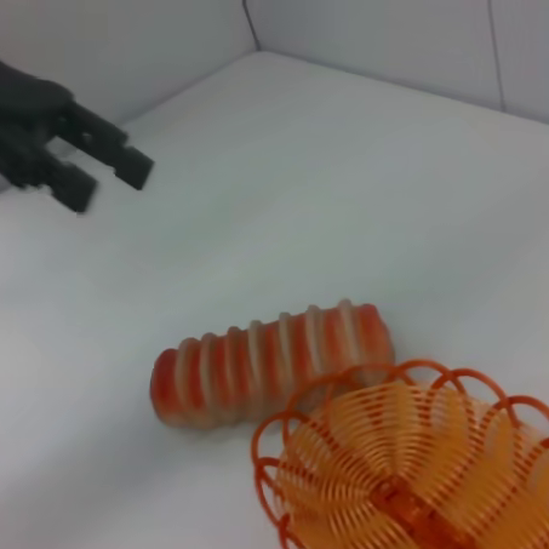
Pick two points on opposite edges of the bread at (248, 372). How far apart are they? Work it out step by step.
True size: about 14.2 cm
Endpoints: (152, 399), (390, 335)
Size in pixels = sqrt((390 - 152)^2 + (399 - 335)^2) = 246 px
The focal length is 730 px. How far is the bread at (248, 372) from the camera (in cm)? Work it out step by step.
Depth = focal length * true size / size in pixels = 730 * 14.2 / 246 = 42.1 cm
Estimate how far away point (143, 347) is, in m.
0.526
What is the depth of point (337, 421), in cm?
36.5
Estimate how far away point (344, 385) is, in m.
0.402
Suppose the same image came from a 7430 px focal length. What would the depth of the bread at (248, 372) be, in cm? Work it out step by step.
Depth = focal length * true size / size in pixels = 7430 * 14.2 / 246 = 428.9 cm
